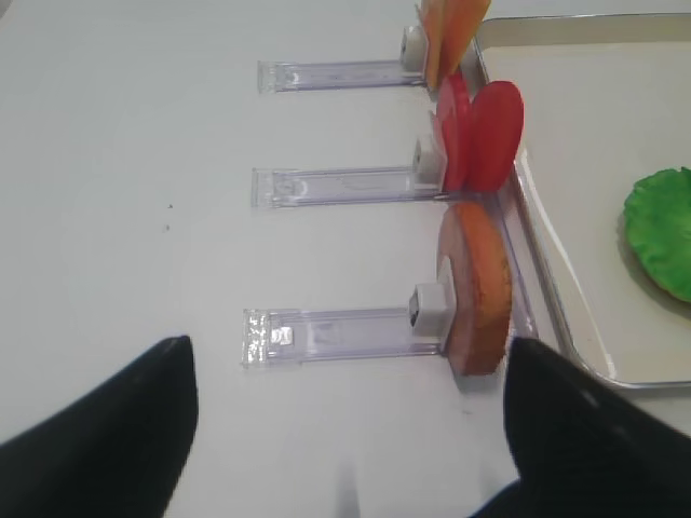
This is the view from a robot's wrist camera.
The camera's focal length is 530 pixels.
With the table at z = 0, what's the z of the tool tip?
200 millimeters.

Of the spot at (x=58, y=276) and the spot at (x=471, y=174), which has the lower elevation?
The spot at (x=58, y=276).

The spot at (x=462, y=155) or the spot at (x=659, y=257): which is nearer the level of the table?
The spot at (x=659, y=257).

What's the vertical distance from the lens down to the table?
315 millimeters.

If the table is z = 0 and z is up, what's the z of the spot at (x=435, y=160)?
34 millimeters.

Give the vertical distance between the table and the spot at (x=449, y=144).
55 millimeters.

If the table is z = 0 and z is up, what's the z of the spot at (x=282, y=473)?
0 millimeters.

